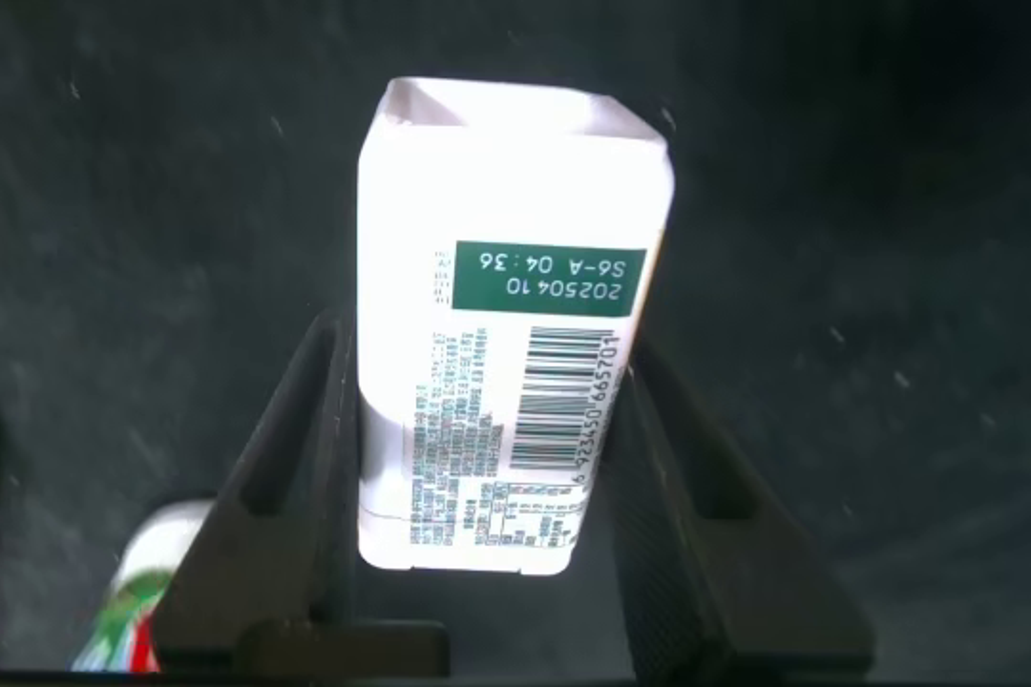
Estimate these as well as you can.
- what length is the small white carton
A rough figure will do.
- In real life, the small white carton is about 0.09 meters long.
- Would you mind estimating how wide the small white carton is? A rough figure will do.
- Edge to edge, the small white carton spans 0.04 meters.
